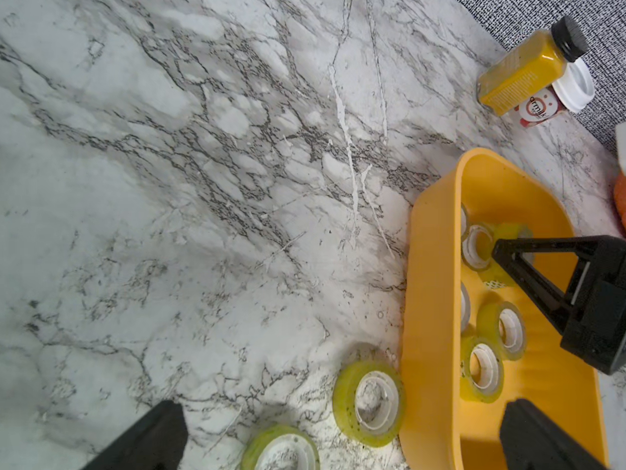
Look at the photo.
[INFO] less depth (the jar at [571, 92] vs the roll at [368, 391]): roll
[INFO] the roll at [368, 391] grasp width (centimeters): 5
[INFO] 3D distance between the roll at [368, 391] and the jar at [571, 92] (centimeters): 37
